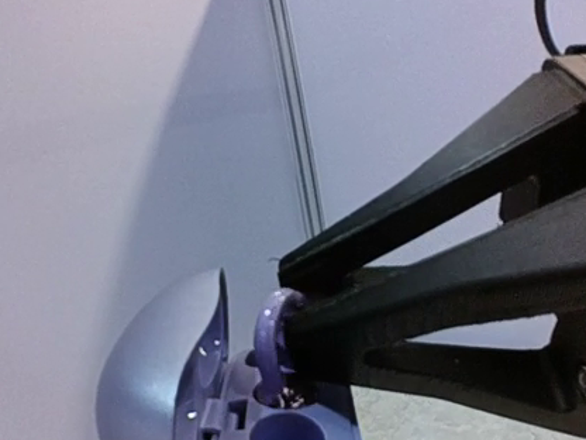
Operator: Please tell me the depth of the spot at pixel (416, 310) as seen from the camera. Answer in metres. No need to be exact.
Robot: The depth is 0.08 metres.
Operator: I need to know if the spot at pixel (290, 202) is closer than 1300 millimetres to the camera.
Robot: Yes
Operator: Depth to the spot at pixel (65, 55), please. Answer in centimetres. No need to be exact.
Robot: Roughly 55 centimetres from the viewpoint.
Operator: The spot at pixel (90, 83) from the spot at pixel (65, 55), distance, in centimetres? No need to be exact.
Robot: My estimate is 5 centimetres.
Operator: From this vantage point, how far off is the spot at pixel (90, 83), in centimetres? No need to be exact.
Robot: Around 58 centimetres.
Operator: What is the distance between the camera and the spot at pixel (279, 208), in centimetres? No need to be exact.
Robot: 91 centimetres or so.
